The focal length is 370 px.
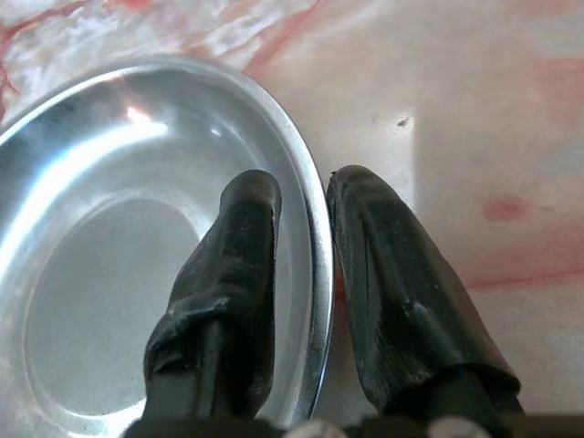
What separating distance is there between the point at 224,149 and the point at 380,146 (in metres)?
0.061

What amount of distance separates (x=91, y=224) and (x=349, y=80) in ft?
0.437

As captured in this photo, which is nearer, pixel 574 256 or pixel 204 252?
pixel 204 252

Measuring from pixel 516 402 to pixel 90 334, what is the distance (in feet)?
0.472

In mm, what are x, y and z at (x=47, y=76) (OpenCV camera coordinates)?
(-164, -91, 245)

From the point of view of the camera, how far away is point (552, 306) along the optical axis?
0.321 feet

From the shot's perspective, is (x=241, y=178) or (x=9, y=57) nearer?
(x=241, y=178)

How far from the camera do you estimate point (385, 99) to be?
14.8 centimetres

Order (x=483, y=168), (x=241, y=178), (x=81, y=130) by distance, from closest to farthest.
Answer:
(x=241, y=178), (x=483, y=168), (x=81, y=130)

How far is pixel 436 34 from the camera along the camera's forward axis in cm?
15.2

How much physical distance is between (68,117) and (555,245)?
198mm

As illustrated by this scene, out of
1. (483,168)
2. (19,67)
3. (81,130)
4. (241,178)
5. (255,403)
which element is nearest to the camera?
(255,403)

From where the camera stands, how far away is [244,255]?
64mm

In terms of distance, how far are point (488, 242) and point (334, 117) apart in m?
0.077

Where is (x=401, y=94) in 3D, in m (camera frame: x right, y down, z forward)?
(0.043, -0.047, 0.146)

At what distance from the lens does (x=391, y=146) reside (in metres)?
0.138

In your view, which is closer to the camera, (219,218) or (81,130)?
(219,218)

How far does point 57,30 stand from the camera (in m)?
0.264

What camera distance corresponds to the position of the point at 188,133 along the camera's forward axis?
0.159 meters

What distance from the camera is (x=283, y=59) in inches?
6.95

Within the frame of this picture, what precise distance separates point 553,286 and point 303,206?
72 mm

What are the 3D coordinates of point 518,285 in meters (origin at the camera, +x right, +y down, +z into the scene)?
(0.064, 0.021, 0.103)

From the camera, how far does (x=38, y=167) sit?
0.173 meters
